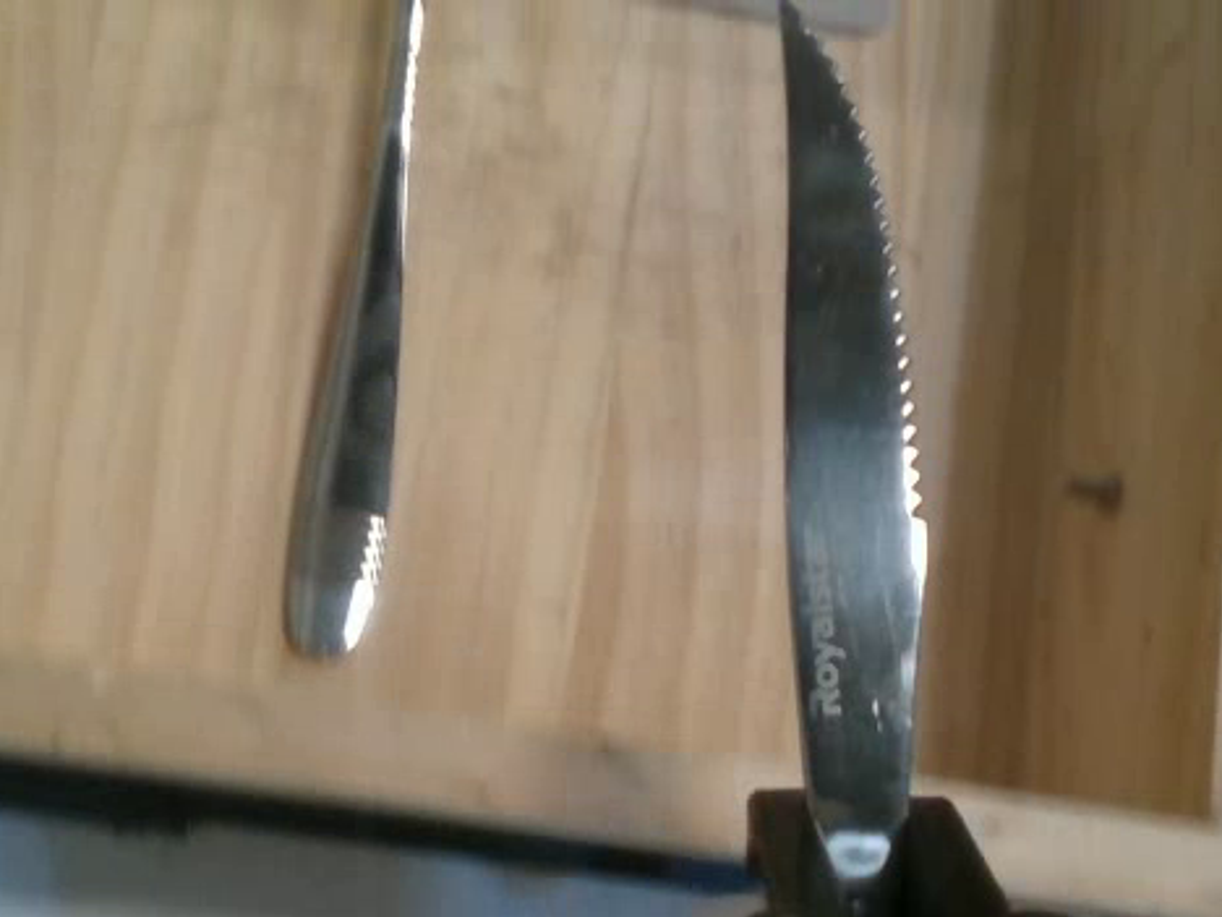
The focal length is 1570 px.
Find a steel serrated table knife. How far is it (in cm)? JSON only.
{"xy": [855, 529], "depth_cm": 17.6}
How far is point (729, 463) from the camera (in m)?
0.360
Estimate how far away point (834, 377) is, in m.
0.178
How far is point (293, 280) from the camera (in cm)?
35.8
